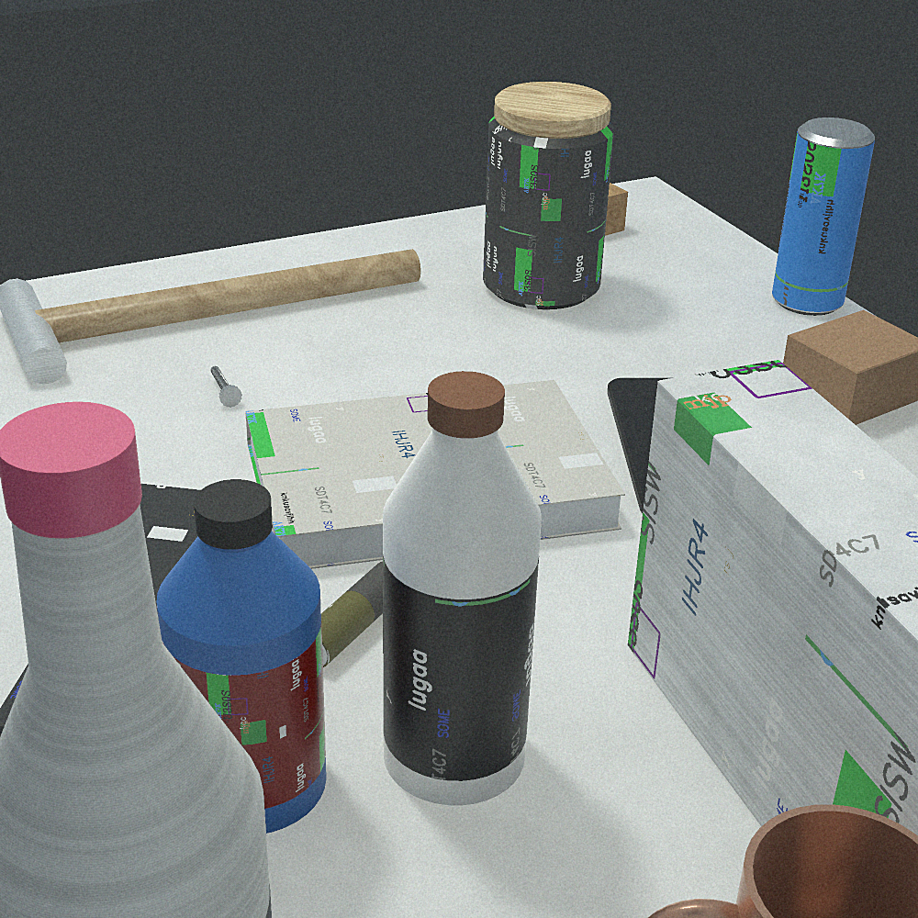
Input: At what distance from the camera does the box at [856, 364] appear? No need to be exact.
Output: about 903 mm
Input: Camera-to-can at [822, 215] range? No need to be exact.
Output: about 1008 mm
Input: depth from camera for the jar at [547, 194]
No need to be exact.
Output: about 995 mm
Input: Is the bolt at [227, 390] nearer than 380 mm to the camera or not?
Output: no
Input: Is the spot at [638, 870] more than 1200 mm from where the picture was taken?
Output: no
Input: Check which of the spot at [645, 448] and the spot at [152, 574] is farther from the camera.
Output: the spot at [645, 448]
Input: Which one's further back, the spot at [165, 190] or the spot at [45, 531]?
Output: the spot at [165, 190]
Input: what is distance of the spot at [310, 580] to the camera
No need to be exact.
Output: about 586 mm
